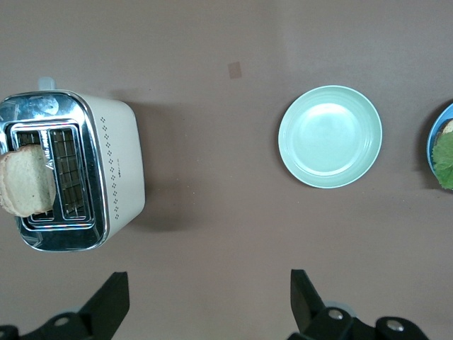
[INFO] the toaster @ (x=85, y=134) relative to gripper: left 197 millimetres, up 98 millimetres, forward 240 millimetres
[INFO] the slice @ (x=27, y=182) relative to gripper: left 284 millimetres, up 28 millimetres, forward 235 millimetres
